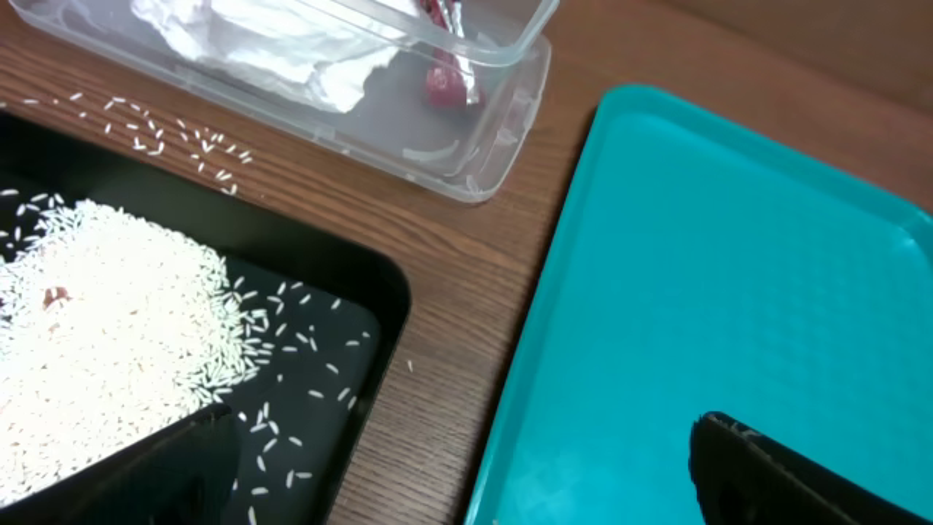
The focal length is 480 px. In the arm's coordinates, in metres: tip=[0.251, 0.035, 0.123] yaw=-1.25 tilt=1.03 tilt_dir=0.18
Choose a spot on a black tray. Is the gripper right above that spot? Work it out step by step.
Black tray: at (277, 250)
Going straight down, the gripper lands at: (395, 497)
Gap right in the image ≈ -0.068 m
Gap up in the image ≈ 0.102 m
Image right, in the arm's axes = (cos(yaw), sin(yaw)) = (cos(-1.25), sin(-1.25)) = (0.315, -0.949)
Image up, in the arm's axes = (-sin(yaw), cos(yaw)) = (0.949, 0.315)
Move = gap right × image right + gap up × image up = -0.068 × (0.315, -0.949) + 0.102 × (0.949, 0.315) = (0.075, 0.097) m
New position = tip + move = (0.251, 0.035) + (0.075, 0.097) = (0.326, 0.132) m
Length of the move = √(0.075² + 0.097²) = 0.123 m
Lined up (within 0.02 m)? 0.123 ≥ 0.02, so no
